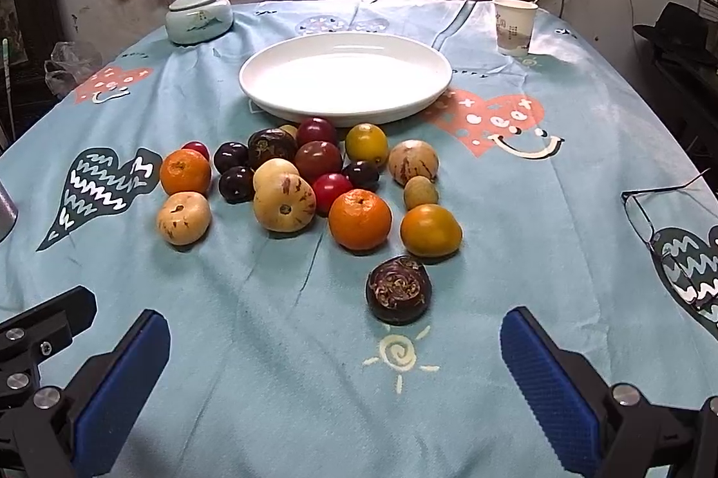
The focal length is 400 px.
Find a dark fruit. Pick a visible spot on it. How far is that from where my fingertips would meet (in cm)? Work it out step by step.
Where the fingertips would meet: pixel (341, 308), depth ~ 12.9 cm
Dark fruit: pixel (398, 289), depth ~ 23.3 cm
Forward = object depth - fingertip depth = 23.3 - 12.9 = 10.4 cm
Right of the fingertips ~ 3.6 cm
Down from the fingertips ~ 1.7 cm
Distance = sqrt(forward**2 + right**2 + down**2) = sqrt(10.4**2 + 3.6**2 + 1.7**2) = 11.1 cm
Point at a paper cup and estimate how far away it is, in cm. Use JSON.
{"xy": [516, 15], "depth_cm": 50.1}
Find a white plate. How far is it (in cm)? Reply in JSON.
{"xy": [348, 80], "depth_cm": 48.8}
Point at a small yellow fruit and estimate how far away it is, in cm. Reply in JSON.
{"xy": [420, 190], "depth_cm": 29.9}
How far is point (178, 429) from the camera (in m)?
0.182
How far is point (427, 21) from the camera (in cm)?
66.7
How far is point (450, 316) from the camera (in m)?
0.234
